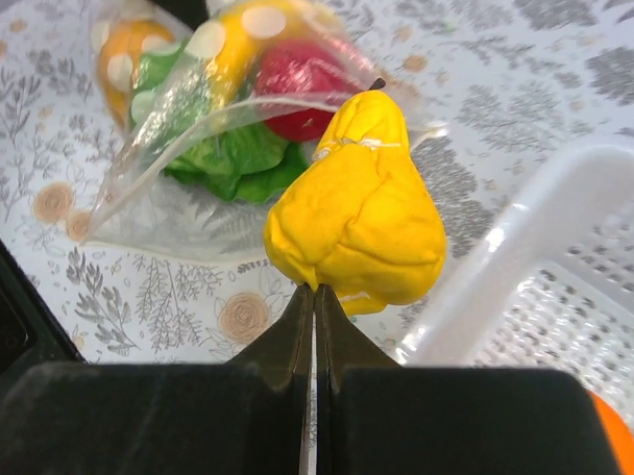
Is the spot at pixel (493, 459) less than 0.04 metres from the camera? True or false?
true
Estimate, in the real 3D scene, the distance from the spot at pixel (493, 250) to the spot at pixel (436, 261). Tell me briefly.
approx 0.099 metres
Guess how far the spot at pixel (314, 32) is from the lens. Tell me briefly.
Roughly 0.286 metres from the viewpoint.
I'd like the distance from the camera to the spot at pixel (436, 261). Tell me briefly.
Roughly 0.128 metres.
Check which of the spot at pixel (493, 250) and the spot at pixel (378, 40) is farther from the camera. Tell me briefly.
The spot at pixel (378, 40) lies farther out.
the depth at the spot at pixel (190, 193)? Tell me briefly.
Around 0.361 metres.
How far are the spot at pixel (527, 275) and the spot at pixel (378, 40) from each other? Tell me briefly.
approx 0.257 metres
